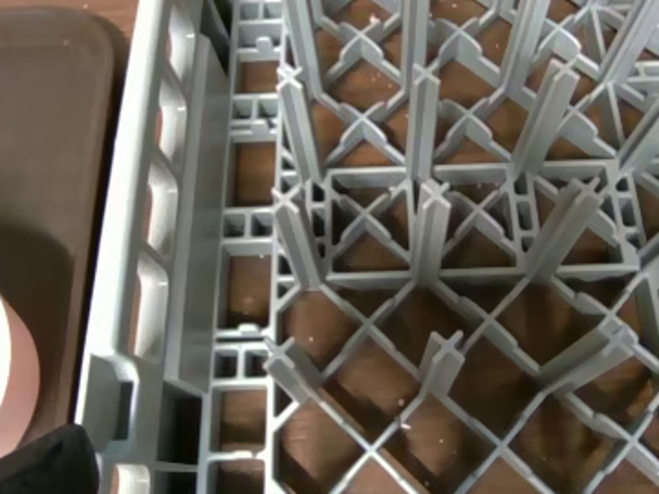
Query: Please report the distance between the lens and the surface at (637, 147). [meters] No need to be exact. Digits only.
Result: 0.27
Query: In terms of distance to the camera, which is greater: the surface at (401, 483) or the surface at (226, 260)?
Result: surface at (226, 260)
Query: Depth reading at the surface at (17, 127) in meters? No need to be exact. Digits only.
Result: 0.34
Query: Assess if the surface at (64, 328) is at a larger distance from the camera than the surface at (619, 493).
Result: Yes
